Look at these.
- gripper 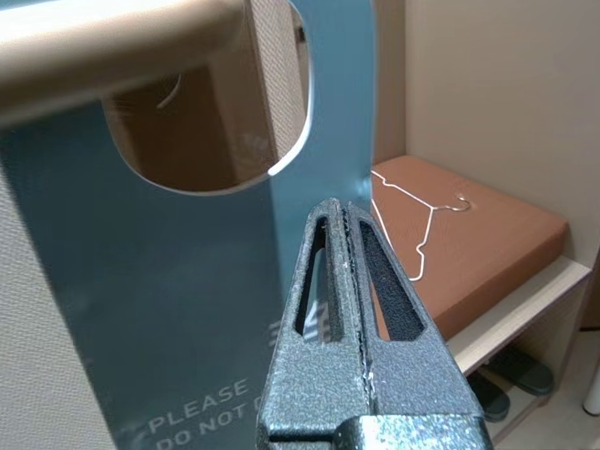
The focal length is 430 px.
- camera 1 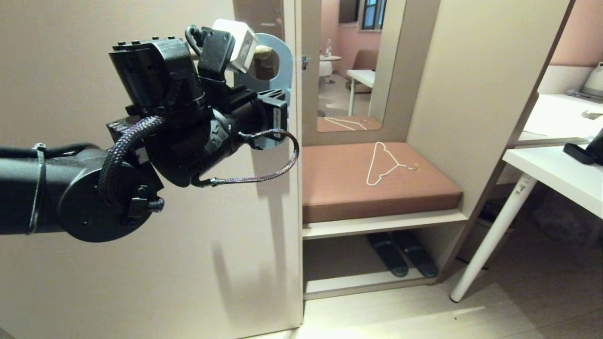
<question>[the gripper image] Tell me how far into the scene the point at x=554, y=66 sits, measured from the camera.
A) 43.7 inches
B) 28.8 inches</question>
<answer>B</answer>
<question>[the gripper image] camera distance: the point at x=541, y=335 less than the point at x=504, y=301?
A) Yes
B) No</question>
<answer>B</answer>
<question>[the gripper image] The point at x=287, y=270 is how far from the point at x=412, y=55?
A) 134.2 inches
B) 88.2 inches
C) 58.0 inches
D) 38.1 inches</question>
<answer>D</answer>
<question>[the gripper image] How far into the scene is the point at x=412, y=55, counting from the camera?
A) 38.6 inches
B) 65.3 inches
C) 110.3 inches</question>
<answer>A</answer>
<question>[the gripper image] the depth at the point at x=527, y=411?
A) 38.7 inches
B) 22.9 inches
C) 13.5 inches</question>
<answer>A</answer>
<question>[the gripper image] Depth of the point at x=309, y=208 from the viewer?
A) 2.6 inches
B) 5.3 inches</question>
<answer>B</answer>
